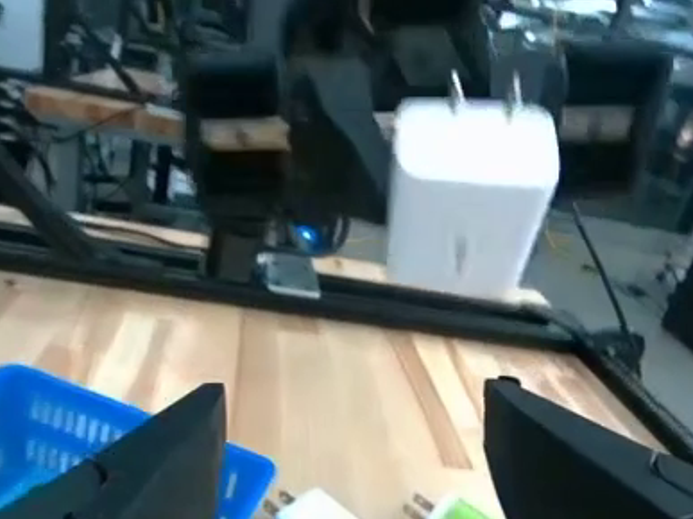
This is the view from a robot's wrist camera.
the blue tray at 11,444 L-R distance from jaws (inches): left 6.6
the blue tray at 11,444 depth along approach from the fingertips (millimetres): 164
